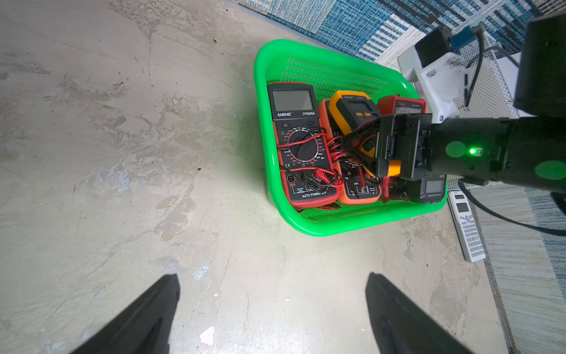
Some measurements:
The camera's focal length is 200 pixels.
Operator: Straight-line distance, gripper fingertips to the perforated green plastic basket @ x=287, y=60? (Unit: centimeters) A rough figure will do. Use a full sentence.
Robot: The perforated green plastic basket @ x=287, y=60 is located 30 centimeters from the end effector's fingertips.
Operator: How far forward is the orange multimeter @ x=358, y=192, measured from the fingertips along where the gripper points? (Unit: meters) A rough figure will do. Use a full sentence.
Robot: Along the tool axis, the orange multimeter @ x=358, y=192 sits beyond the tool tip by 0.19 meters.
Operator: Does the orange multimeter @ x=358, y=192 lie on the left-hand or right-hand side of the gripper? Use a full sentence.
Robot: Relative to my fingers, the orange multimeter @ x=358, y=192 is on my right.
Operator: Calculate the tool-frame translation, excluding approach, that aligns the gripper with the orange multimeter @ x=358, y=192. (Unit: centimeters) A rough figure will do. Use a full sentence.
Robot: To center the orange multimeter @ x=358, y=192 on the tool axis, the gripper moves 13 centimeters right and 7 centimeters down.
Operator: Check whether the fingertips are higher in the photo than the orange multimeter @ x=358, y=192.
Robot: No.
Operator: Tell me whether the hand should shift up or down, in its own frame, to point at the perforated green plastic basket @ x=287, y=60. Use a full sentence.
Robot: For pointing at the perforated green plastic basket @ x=287, y=60, the required vertical shift in the tool frame is up.
